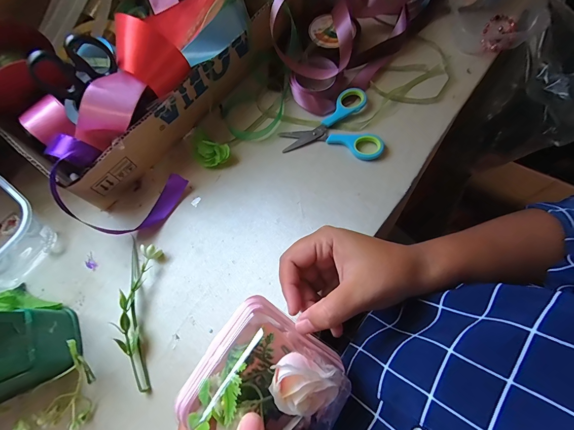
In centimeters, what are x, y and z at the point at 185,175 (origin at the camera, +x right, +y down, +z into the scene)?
(-11.8, -4.7, 35.1)

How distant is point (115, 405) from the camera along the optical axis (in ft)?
0.896

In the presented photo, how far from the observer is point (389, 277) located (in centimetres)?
22.3

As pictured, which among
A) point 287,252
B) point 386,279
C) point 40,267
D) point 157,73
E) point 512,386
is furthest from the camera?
point 40,267

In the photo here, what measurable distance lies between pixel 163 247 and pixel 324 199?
0.180 metres

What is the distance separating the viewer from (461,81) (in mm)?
372

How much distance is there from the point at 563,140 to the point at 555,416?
1.422ft

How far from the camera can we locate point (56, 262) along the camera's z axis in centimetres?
32.1

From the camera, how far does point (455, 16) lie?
380mm

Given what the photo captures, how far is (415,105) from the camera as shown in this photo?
364 mm

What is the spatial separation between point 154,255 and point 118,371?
11.1 centimetres

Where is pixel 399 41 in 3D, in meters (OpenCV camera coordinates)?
(0.143, -0.220, 0.381)

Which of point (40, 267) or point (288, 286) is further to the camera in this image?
point (40, 267)

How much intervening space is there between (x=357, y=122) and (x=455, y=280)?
0.206 metres

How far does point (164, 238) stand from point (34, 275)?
14.0 centimetres

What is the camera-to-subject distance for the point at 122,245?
1.060 feet

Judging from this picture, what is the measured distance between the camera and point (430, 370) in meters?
0.199

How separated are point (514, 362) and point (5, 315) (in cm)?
36.5

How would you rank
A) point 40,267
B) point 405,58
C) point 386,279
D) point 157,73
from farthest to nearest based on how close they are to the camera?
point 405,58 → point 40,267 → point 157,73 → point 386,279

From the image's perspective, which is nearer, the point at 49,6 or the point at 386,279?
the point at 386,279

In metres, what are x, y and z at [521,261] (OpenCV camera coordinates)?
(0.196, 0.039, 0.252)

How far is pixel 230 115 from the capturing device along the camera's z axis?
1.212ft

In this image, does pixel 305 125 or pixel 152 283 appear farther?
pixel 305 125
